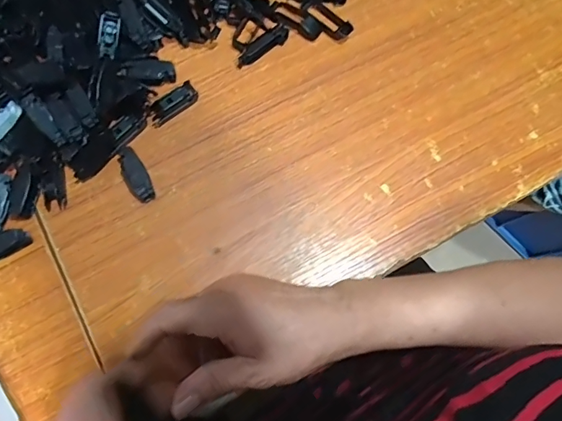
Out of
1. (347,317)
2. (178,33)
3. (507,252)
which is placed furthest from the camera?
(507,252)

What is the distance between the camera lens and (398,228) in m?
0.381

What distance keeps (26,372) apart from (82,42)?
28.1cm

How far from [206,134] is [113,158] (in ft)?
0.284

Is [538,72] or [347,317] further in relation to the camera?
[538,72]

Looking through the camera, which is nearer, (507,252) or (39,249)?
(39,249)

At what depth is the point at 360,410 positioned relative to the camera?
0.331 meters

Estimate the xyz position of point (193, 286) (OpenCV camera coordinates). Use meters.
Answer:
(-0.073, 0.063, 0.355)

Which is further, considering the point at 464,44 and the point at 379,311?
the point at 464,44

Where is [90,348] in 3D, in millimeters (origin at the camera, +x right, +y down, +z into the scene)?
(-154, 112, 339)

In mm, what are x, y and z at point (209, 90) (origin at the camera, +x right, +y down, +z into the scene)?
(-68, -114, 407)

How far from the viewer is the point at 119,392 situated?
0.266 m

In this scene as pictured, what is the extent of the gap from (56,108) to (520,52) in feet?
1.395

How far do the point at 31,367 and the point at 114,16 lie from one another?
0.302 m

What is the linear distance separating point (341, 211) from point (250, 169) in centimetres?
8.9

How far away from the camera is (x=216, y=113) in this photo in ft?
1.317

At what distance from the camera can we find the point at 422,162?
39.5cm

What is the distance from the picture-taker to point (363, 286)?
0.301 m

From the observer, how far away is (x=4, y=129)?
35.4cm

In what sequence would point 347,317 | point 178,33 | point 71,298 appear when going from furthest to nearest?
point 178,33
point 71,298
point 347,317

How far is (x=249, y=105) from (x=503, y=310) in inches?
10.29

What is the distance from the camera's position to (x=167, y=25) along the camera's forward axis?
0.395 meters

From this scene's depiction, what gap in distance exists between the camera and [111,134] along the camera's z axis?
36.9 centimetres
